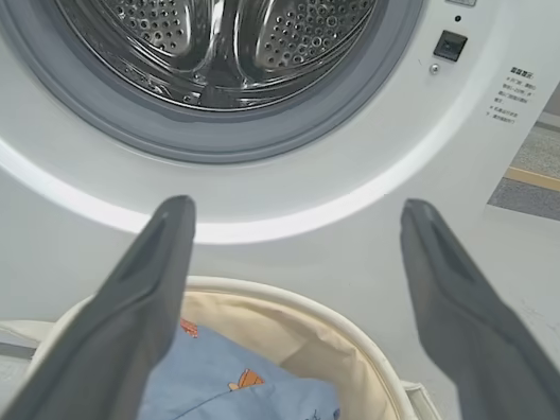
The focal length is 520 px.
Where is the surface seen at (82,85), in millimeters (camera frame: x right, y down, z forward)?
(-173, -109, 459)

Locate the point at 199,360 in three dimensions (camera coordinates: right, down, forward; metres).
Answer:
(-0.063, 0.118, 0.433)

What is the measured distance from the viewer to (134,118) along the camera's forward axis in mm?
486

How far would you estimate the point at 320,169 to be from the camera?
49.3 centimetres

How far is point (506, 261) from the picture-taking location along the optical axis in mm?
1055

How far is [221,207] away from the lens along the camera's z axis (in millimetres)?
523

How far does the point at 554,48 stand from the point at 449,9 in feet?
0.30

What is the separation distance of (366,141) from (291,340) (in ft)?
0.74

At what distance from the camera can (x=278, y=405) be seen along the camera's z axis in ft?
1.46

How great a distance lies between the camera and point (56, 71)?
0.44m

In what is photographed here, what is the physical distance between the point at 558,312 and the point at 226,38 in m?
0.78

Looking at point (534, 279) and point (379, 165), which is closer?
point (379, 165)

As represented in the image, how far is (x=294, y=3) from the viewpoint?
2.437 ft

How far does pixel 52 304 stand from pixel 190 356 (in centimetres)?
23.1

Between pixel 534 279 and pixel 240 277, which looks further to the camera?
pixel 534 279

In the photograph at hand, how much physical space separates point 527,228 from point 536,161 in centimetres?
17.1

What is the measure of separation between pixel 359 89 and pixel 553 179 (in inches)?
38.77

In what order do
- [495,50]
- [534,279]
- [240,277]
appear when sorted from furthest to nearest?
[534,279] > [240,277] > [495,50]

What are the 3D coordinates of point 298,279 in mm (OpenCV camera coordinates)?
(20, 72, 554)

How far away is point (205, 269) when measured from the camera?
21.42 inches

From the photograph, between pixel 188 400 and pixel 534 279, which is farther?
pixel 534 279

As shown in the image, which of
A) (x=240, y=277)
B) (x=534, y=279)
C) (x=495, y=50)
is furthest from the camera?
(x=534, y=279)

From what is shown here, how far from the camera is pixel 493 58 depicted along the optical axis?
40.3 cm
